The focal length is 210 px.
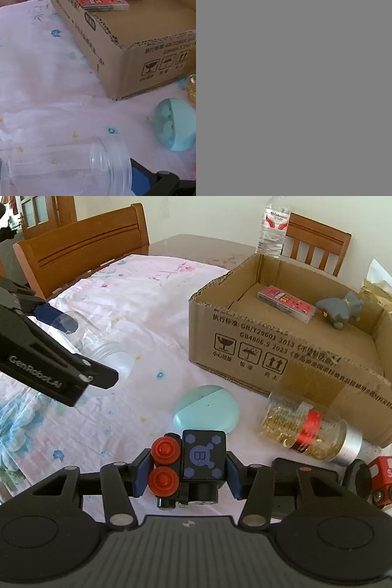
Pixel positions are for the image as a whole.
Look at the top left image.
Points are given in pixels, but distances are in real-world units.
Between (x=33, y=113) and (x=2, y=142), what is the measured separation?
0.04 metres

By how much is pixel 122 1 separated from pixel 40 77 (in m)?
0.20

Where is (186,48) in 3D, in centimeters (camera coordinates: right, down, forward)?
(9.7, -5.4, 20.8)

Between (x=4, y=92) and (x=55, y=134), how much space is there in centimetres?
8.1

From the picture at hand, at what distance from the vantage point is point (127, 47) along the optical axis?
0.17m

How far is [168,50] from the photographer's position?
0.640 feet

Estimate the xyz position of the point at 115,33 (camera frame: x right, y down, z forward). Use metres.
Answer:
(0.026, -0.091, 0.284)

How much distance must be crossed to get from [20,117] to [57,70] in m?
0.08

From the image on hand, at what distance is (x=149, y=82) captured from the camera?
227mm

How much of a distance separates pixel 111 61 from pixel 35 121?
0.10 metres

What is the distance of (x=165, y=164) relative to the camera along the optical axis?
0.622ft

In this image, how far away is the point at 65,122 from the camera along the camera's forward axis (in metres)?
0.21

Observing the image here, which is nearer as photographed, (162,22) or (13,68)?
(13,68)

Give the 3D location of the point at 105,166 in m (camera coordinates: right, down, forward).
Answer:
(0.006, 0.043, 0.125)

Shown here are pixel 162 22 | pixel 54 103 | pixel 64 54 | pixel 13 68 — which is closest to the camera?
pixel 54 103

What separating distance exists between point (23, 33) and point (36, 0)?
4.42 inches

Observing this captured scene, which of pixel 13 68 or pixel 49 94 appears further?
pixel 13 68

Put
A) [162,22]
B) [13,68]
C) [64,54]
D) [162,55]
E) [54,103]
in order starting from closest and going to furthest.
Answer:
[162,55] → [54,103] → [13,68] → [64,54] → [162,22]

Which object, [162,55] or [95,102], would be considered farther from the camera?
[95,102]

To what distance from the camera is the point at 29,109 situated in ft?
0.69

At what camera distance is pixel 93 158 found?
12.8cm

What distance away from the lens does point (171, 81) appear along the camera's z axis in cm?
24.9

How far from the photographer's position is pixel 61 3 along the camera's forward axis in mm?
276
